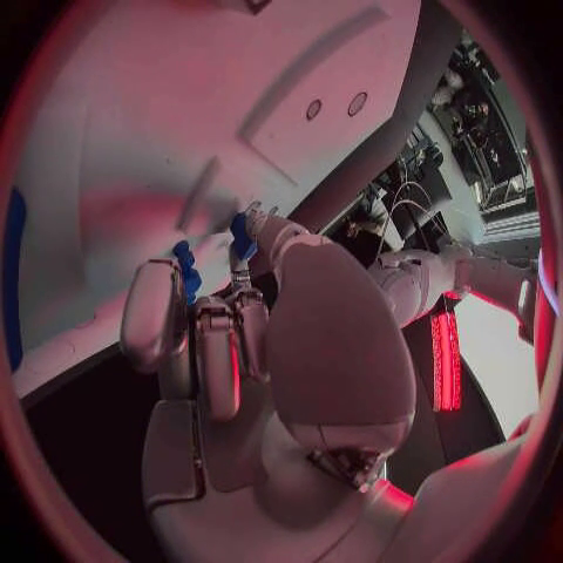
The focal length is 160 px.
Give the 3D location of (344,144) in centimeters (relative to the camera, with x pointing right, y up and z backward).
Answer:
(7.3, 11.8, -13.7)

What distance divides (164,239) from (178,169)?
0.048 meters

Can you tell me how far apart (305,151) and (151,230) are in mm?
123

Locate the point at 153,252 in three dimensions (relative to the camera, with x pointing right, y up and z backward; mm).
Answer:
(-89, 16, -92)

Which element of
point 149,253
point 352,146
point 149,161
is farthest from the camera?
point 352,146

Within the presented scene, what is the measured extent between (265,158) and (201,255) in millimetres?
100

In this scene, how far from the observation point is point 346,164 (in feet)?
0.674

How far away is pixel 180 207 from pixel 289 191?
0.115m

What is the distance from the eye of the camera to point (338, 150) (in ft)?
0.469

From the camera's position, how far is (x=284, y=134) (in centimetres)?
8.3

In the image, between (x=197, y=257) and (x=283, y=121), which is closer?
(x=283, y=121)

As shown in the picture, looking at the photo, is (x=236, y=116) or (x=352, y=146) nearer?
(x=236, y=116)

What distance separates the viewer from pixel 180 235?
0.338 feet

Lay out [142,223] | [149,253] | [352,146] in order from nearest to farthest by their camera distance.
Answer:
[142,223] < [149,253] < [352,146]

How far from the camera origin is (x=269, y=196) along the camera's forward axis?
0.464 feet

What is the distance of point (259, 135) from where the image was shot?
7.3 centimetres

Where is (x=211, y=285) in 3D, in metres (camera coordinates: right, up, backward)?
(-0.110, -0.006, -0.254)

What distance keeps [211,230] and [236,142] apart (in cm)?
6.3

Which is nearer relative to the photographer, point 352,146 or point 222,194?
point 222,194

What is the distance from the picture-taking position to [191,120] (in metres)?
0.047

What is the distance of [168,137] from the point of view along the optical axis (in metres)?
0.046

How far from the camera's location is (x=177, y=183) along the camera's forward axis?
0.225ft

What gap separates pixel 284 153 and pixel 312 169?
0.063 meters
